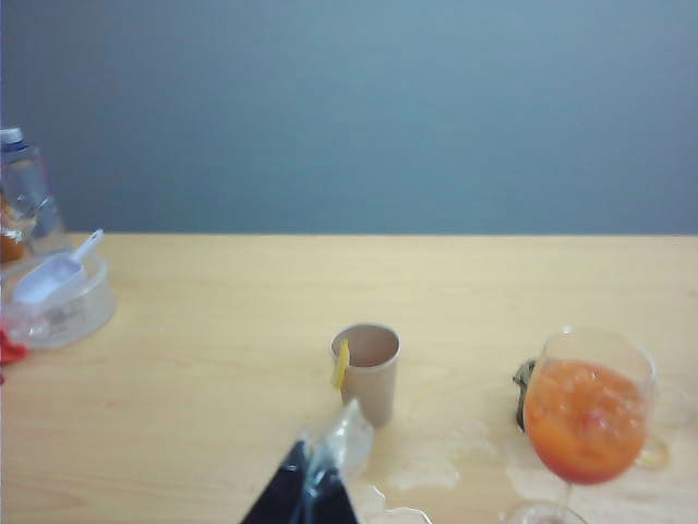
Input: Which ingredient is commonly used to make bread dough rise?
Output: Yeast
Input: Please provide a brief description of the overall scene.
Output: A light wooden table stands before a plain blue-grey background. A beige cup is near the middle, a stemmed glass holding an orange-red liquid is on the right, and a clear bottle and a translucent tub with a pale scoop are on the left. Part of a dark gripper with a pale, translucent tip is visible at the bottom, and there appears to be some spilled liquid on the table.
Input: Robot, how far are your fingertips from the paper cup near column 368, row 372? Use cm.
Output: 38.5
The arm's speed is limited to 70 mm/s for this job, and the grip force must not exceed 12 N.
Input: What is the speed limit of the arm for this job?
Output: 70 mm/s
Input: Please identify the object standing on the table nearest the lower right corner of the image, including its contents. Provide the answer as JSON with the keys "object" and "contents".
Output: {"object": "stemmed glass", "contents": "orange-red liquid"}
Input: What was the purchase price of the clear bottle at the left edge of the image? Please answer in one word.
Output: Unknown
